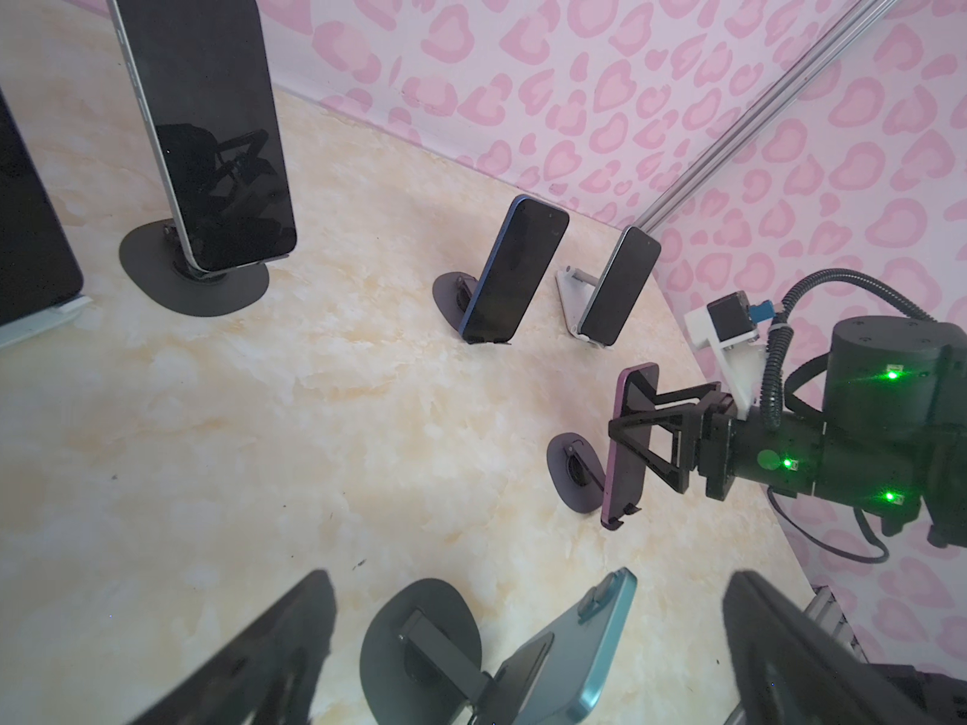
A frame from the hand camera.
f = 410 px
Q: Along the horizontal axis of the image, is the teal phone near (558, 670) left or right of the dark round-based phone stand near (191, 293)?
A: Right
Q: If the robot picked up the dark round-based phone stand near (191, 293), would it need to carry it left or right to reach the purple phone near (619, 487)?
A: Right
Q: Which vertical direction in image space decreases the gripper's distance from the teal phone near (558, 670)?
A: Down
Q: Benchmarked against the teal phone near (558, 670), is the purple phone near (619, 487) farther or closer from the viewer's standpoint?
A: Farther
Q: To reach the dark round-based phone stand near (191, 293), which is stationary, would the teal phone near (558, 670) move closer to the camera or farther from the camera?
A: Farther
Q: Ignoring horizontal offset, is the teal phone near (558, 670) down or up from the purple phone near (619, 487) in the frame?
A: Down
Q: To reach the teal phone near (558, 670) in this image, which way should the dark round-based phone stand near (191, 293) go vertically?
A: Down
